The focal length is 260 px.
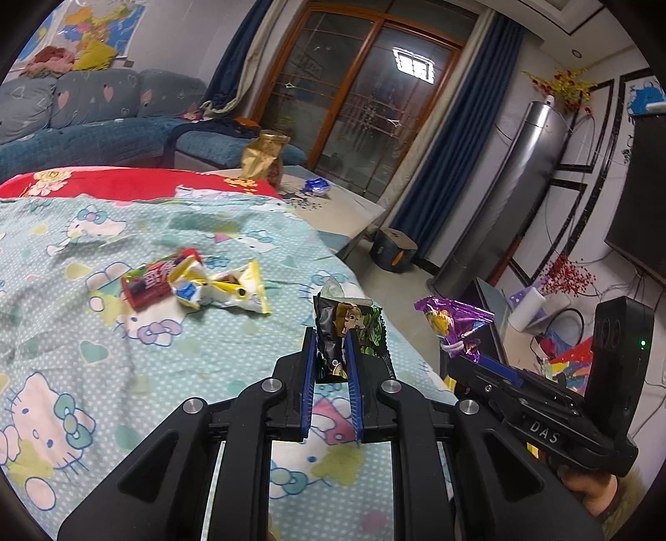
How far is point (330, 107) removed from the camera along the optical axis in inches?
82.52

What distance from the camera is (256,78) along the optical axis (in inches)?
77.85

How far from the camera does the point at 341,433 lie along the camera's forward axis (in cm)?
18.2

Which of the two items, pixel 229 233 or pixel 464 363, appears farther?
pixel 229 233

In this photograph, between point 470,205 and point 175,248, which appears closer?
point 175,248

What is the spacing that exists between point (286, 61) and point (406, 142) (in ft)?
5.095

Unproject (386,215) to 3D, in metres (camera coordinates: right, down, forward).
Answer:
(0.451, -0.475, 2.042)

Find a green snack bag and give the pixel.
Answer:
(354, 329)

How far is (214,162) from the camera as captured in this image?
1434mm

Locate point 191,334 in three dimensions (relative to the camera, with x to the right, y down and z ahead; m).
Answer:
(-0.127, 0.055, 0.203)

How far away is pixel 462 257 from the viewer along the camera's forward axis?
169.2 centimetres

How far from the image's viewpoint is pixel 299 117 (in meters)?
2.240

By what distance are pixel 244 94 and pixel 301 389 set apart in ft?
9.311

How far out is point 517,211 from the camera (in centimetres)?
142.9

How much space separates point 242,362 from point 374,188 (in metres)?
2.358

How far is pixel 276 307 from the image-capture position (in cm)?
28.4

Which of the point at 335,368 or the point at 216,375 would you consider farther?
the point at 216,375

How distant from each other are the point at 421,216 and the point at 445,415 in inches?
80.40

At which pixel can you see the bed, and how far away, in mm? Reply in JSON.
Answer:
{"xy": [125, 375], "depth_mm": 139}
